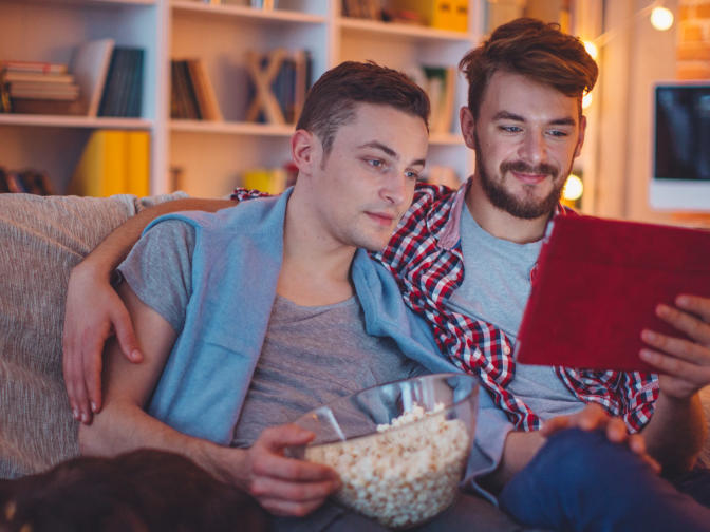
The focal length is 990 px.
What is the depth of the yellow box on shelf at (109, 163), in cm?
344.7
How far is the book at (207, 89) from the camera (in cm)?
366.7
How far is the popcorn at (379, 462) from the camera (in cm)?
126.9
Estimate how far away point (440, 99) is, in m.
4.219
